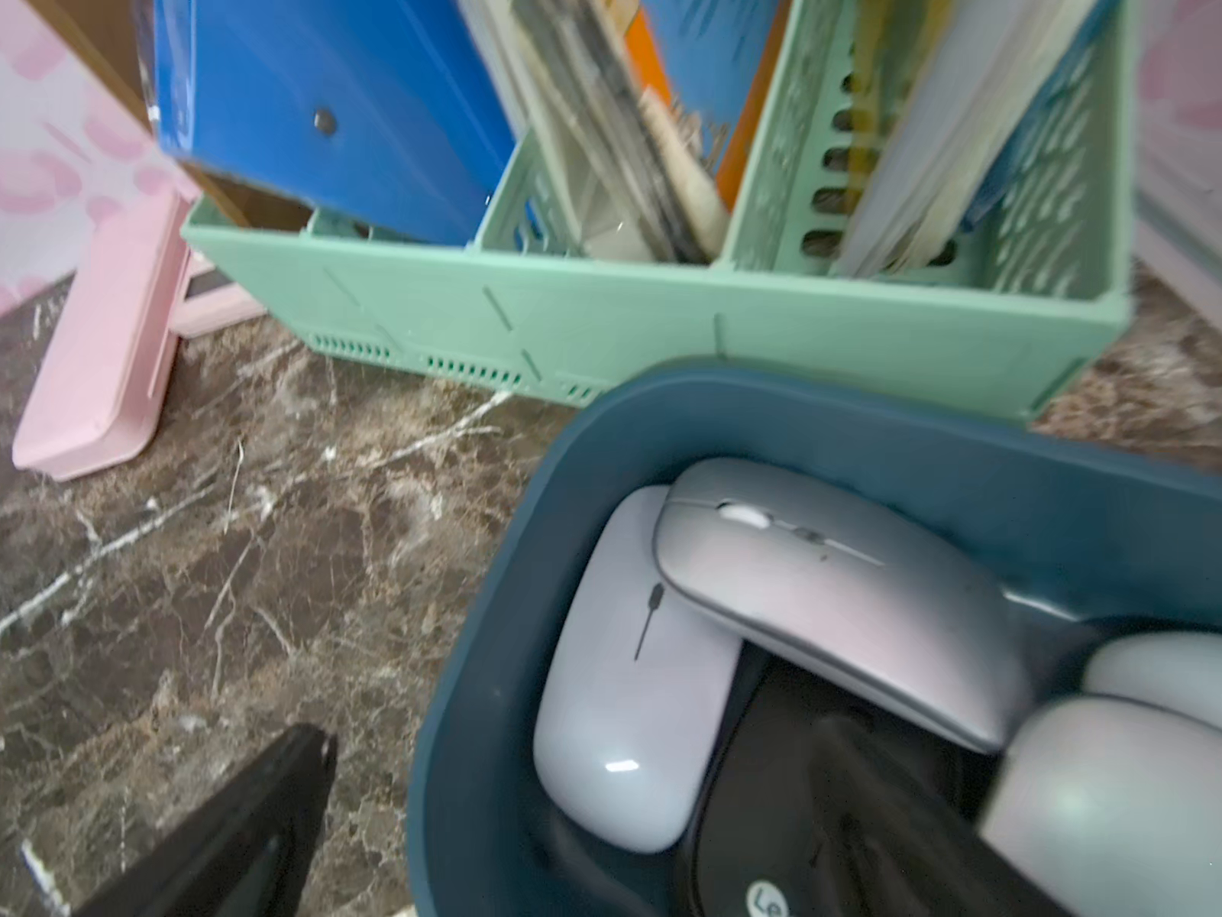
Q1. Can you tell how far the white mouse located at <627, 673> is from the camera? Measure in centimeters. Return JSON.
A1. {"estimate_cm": 16.9}

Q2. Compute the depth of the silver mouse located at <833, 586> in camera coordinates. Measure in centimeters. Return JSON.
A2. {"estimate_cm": 14.4}

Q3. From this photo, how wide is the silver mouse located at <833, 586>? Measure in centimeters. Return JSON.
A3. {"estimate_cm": 5.2}

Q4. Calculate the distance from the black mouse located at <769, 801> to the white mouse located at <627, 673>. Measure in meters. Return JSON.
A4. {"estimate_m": 0.051}

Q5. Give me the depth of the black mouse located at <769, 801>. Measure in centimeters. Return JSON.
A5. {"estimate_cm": 14.8}

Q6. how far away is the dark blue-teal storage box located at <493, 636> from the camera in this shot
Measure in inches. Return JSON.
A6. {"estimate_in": 6.2}

